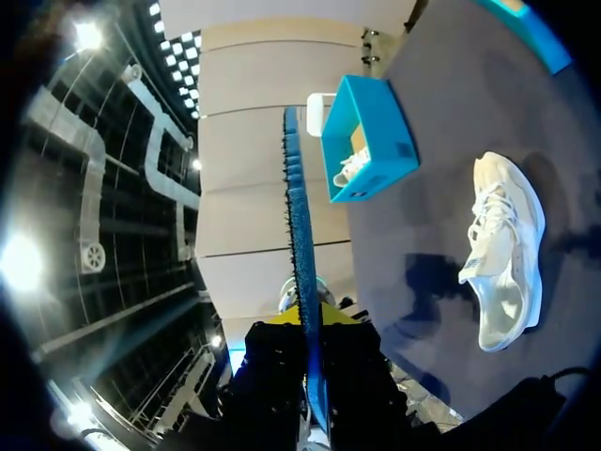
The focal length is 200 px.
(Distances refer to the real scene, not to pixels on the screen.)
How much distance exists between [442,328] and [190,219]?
693.3 centimetres

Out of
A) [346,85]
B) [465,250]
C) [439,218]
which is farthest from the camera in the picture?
[346,85]

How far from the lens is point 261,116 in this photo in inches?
66.34

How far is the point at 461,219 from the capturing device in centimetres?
31.5

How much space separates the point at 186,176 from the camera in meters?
5.259

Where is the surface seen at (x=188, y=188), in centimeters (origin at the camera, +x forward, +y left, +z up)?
(546.0, 412.6, 140.5)

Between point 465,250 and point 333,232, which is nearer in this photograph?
point 465,250

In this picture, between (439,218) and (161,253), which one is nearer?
(439,218)

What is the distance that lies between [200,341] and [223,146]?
686.3cm

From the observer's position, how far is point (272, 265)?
169.1 centimetres

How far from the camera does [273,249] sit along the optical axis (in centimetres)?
165.5

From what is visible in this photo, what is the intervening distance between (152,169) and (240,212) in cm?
440.9

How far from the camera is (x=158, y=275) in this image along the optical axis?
4.131m

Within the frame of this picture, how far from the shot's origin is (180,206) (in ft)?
17.110

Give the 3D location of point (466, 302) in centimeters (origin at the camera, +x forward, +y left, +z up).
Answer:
(30.0, -31.6, -14.7)

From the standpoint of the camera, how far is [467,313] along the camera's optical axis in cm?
29.4

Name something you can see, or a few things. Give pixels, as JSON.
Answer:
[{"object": "shoe", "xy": [502, 255]}]

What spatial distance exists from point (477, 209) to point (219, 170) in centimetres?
202.0
